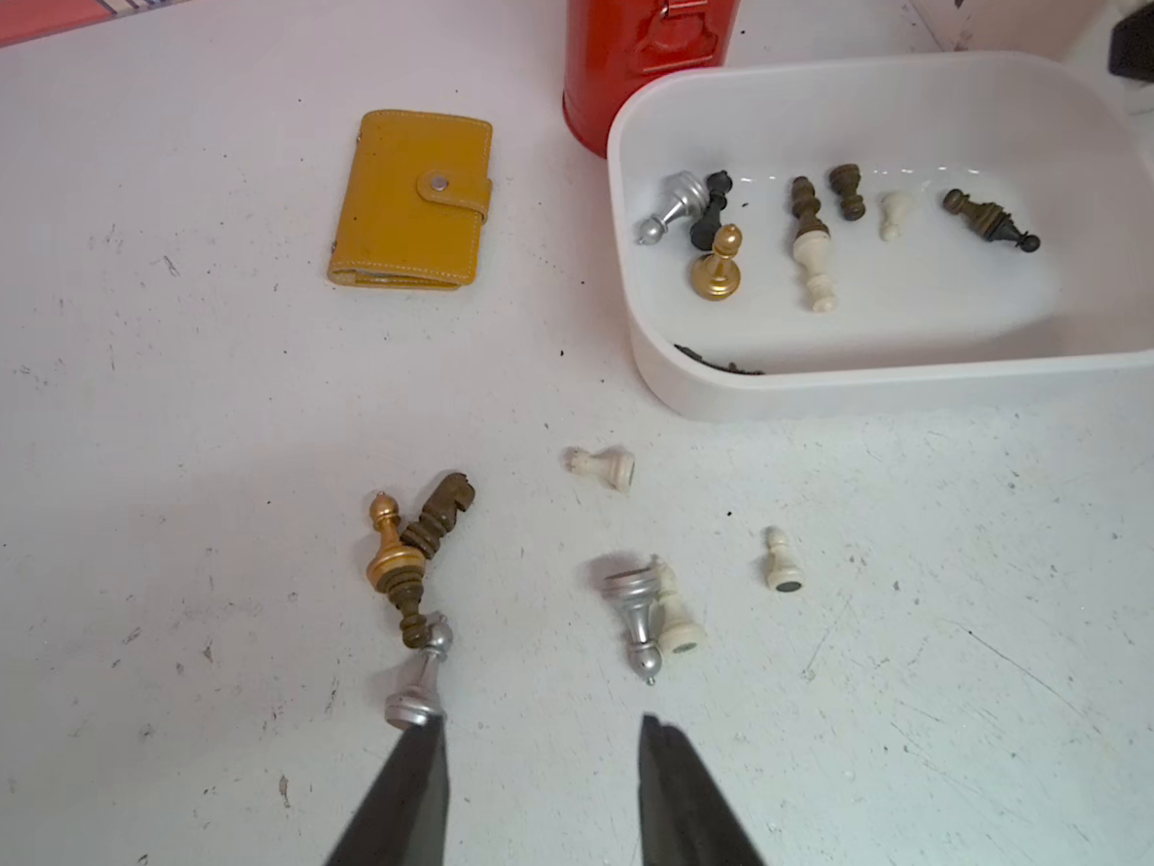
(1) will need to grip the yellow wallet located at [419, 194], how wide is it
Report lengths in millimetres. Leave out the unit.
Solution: 79
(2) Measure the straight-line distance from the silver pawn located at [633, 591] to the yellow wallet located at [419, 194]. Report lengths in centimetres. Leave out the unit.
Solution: 22.4
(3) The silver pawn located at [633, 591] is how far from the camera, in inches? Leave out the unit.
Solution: 10.6
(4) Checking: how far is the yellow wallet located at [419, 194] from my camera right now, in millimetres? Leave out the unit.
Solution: 357
